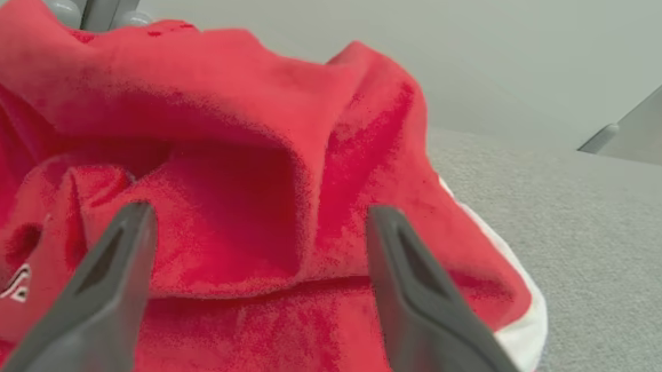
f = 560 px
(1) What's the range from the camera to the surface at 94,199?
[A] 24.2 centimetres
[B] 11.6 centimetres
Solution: B
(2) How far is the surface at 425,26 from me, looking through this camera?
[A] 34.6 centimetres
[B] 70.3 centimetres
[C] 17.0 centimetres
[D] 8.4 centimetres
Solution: B
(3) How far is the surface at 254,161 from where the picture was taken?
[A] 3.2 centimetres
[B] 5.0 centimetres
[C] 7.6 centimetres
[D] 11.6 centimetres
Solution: D
